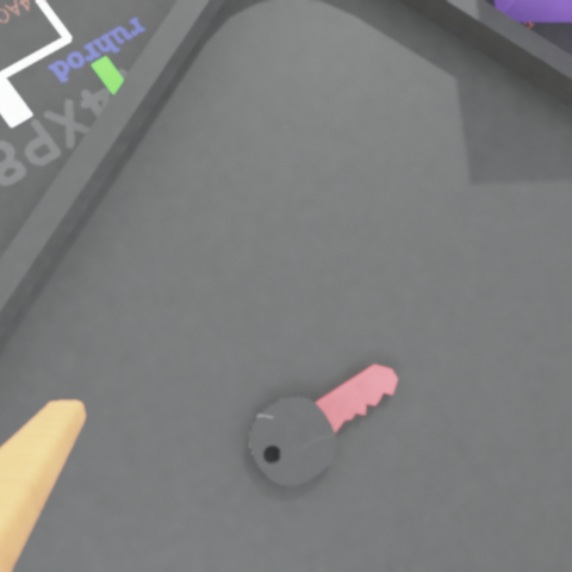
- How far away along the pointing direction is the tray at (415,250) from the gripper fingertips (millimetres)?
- Around 76 mm forward.
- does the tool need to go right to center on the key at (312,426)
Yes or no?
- No.
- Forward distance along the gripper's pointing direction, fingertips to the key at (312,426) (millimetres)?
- I'd say 43 mm.
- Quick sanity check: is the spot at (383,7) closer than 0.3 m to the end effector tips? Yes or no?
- Yes.
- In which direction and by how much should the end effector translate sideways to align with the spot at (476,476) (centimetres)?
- About 2.1 cm to the right.
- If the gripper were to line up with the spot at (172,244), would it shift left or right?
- Hmm, left.
